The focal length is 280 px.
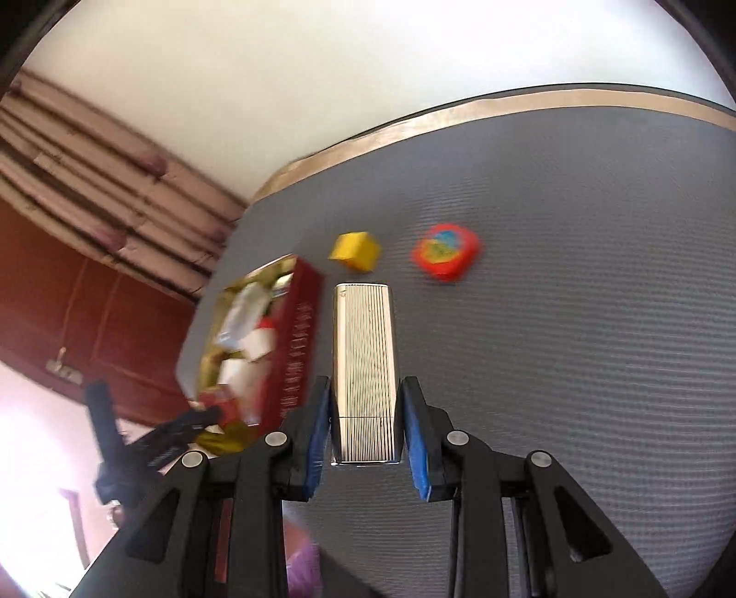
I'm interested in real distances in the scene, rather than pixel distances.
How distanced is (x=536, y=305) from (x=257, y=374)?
28.2 centimetres

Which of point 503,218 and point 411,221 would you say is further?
point 411,221

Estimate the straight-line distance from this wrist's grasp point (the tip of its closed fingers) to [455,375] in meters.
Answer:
0.084

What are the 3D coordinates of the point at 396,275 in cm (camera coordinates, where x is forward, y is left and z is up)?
(25.7, -2.8, 3.3)

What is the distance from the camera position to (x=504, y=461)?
0.067 meters

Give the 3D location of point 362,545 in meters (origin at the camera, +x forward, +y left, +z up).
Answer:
(0.168, 0.003, -0.185)

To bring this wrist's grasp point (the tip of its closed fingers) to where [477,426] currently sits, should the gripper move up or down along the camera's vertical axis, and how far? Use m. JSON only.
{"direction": "down", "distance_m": 0.037}

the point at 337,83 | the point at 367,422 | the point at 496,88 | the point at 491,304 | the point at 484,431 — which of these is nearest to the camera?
the point at 367,422

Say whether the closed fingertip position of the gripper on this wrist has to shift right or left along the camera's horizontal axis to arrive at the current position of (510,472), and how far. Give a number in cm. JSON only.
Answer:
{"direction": "right", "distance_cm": 4.0}

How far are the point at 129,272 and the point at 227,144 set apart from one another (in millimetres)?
541

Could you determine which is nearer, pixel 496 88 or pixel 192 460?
pixel 192 460

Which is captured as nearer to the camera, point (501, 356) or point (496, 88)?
point (501, 356)

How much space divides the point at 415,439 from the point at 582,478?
4.94 inches

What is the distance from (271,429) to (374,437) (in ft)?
0.607

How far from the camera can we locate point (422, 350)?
211 millimetres

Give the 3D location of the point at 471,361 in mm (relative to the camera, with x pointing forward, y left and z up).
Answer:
(183, -73, -34)

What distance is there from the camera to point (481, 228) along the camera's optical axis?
21.7cm

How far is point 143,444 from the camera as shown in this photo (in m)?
0.150

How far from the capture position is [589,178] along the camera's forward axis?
0.162 m

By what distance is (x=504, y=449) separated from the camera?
14.5 centimetres

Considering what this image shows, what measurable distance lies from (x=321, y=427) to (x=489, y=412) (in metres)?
0.123

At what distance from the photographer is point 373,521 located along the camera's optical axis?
0.173m

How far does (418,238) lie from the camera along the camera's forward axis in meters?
0.257

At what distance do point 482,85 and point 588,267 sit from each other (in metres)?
0.334

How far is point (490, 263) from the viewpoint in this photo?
0.660 feet

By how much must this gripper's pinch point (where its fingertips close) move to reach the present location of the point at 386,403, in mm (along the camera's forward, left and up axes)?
(-32, -6, 4)

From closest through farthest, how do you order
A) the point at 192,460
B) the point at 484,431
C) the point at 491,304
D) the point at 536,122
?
the point at 192,460 → the point at 484,431 → the point at 491,304 → the point at 536,122
